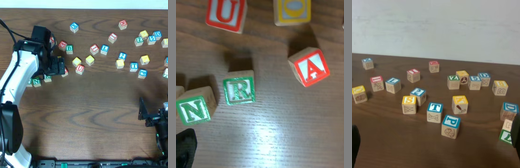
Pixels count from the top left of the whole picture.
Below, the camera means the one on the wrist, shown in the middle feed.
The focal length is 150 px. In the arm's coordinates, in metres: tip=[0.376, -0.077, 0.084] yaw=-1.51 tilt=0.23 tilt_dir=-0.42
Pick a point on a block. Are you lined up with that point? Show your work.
Block: at (310, 67)
Going straight down, the gripper lands at: (260, 92)
Error right in the picture ≈ 0.047 m
Error up in the picture ≈ 0.035 m
Picture right, in the arm's axes = (cos(yaw), sin(yaw)) = (cos(-1.51), sin(-1.51)) = (0.061, -0.998)
Picture up, in the arm's axes = (-sin(yaw), cos(yaw)) = (0.998, 0.061)
Move = error right · picture right + error up · picture up = 0.047 · (0.061, -0.998) + 0.035 · (0.998, 0.061) = (0.038, -0.045) m
Goal = tip + move = (0.376, -0.077) + (0.038, -0.045) = (0.414, -0.122) m
Length of the move = √(0.038² + (-0.045)²) = 0.059 m
Lined up (within 0.02 m)? 0.059 ≥ 0.02, so no
